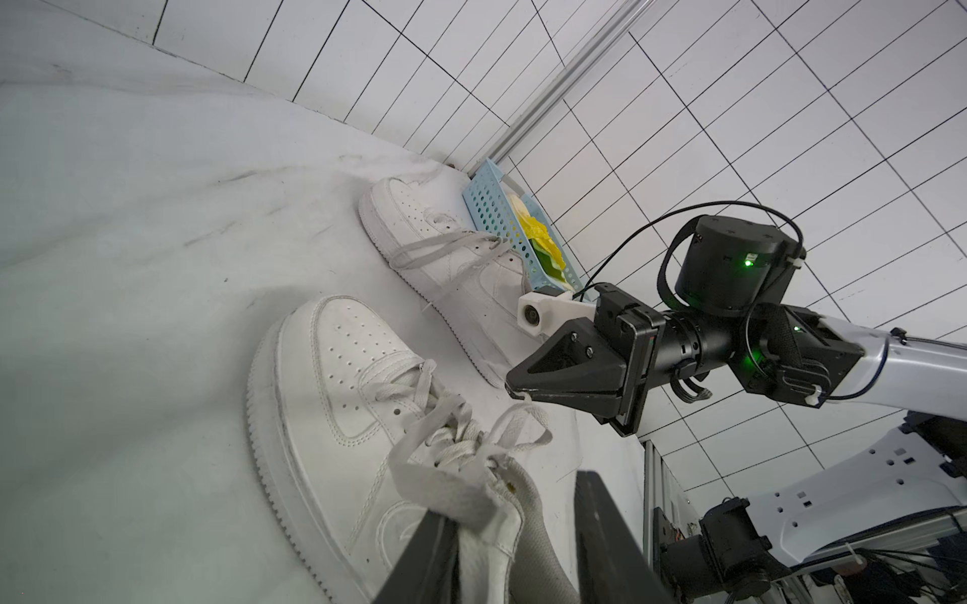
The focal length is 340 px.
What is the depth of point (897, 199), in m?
0.537
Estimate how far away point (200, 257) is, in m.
0.224
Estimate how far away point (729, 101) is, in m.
0.609
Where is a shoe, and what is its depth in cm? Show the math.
Position in the image: (458, 265)
Edge pixels: (424, 297), (497, 236)
Apparent size = sqrt((497 - 424)^2 + (297 - 236)^2) = 95 px
True size: about 10.2 cm
Distance = focal length * true size / apparent size = 340 * 10.2 / 95 = 36.5 cm
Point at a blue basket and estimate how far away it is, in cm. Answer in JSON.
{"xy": [485, 198], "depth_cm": 61.9}
